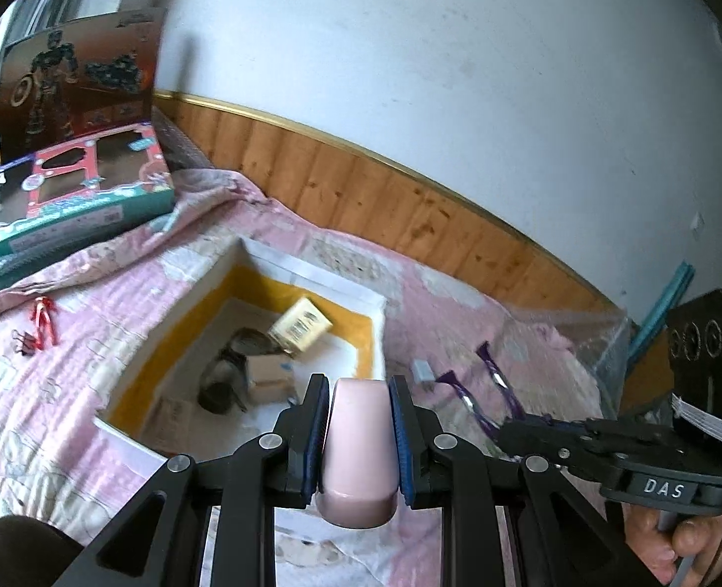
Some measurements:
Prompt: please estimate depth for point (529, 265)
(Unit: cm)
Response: 78

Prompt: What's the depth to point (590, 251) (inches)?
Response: 29

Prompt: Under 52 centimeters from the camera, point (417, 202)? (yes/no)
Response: no

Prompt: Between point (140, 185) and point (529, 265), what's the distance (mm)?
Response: 975

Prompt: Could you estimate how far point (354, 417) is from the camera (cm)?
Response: 9

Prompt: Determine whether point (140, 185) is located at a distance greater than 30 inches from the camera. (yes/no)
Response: no

